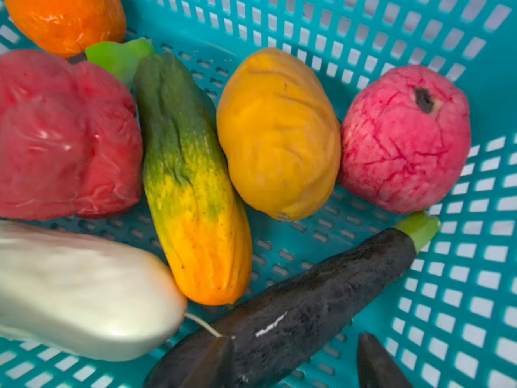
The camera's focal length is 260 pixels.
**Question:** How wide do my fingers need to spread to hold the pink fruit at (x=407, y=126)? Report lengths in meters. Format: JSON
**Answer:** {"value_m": 0.063}

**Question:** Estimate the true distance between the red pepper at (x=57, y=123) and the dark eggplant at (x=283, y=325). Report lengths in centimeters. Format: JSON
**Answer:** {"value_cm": 12.8}

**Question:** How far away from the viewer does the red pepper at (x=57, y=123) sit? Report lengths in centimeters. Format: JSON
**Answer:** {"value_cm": 11.0}

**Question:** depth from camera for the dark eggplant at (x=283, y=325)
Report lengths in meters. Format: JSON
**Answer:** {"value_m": 0.125}

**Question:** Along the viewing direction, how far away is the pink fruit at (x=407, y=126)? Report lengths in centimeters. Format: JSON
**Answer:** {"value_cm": 12.4}

